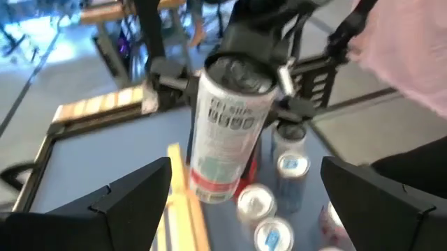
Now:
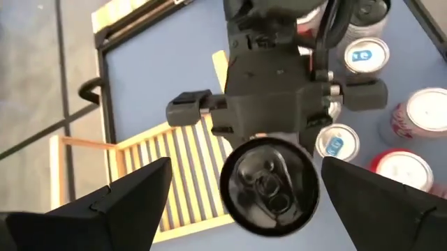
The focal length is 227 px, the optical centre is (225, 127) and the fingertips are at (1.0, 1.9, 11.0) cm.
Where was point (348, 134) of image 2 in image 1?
[285, 229]
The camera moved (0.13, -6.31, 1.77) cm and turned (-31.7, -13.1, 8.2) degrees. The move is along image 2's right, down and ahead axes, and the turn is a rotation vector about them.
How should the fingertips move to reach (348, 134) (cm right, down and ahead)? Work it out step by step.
Same point in image 1: (285, 229)
Lens distortion: small
Corrected for the turn = (285, 229) rotated by (31.7, 13.1, -8.2) degrees = (345, 86)
Shift in y = 86 - 134 = -48 px
Pixels from centre = 86 - 127 = -41 px
Depth = (focal length * move down - pixels from centre * move ahead) / shift = (227 * (-6.31) - (-41) * 1.77) / (-48) = (-1432.37 - (-72.57)) / (-48) = -1359.8 / (-48) = 28.3 cm
Right of the camera ≈ 15.5 cm
Down from the camera ≈ 1.0 cm
From the fingertips = (right, down, depth) - fingertips = (15.5, 1.0, 28.3) - (1.0, 1.9, 11.0) = (14.5, -0.9, 17.3) cm
Between the fingers? no
